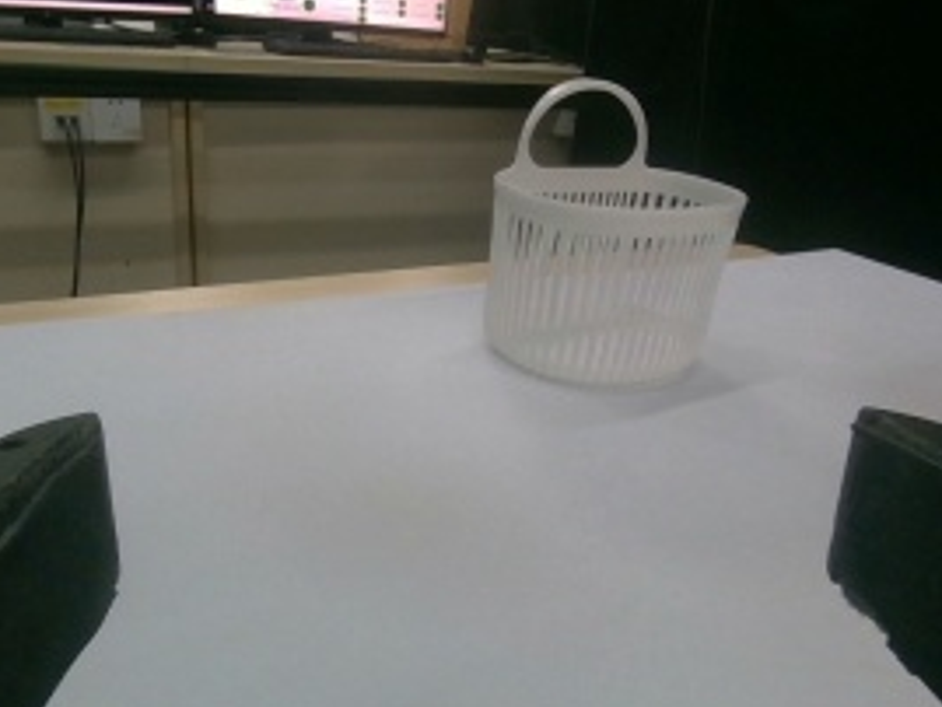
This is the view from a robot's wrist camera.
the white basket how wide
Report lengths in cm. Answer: ~11.9cm
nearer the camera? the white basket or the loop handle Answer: The white basket
